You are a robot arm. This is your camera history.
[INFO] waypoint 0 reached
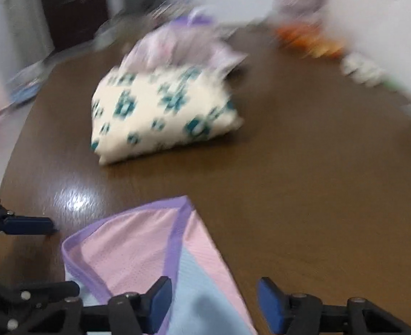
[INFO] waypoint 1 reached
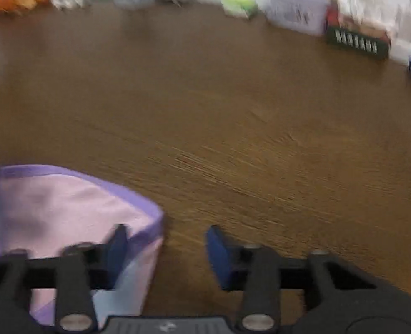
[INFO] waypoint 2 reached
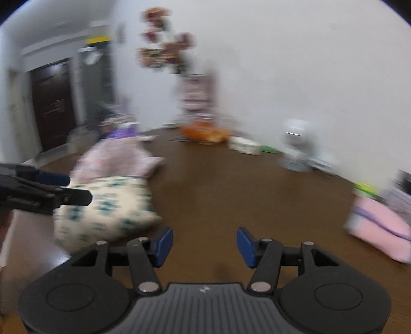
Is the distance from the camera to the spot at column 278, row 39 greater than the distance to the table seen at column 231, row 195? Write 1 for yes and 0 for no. 1
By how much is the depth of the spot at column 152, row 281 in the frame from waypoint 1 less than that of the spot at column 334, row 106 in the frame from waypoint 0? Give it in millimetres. 241
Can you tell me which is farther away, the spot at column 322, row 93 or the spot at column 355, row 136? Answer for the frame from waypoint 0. spot at column 322, row 93
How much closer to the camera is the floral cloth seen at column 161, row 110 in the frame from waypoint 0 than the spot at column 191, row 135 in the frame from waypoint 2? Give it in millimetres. 328
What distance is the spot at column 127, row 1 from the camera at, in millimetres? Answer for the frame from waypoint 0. 2465
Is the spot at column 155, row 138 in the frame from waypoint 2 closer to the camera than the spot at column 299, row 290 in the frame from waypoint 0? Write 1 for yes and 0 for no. 0
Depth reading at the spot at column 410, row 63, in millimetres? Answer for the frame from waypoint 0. 440
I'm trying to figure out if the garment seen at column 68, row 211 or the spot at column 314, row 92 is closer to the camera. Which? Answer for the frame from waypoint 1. garment seen at column 68, row 211
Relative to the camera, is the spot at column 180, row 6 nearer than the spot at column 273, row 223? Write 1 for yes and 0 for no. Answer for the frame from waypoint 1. 0
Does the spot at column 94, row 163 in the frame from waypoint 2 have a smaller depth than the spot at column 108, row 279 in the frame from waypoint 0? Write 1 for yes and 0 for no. 0
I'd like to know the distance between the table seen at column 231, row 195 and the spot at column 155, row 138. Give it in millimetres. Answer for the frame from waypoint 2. 478
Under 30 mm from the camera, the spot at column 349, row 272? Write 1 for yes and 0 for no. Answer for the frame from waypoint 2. 0
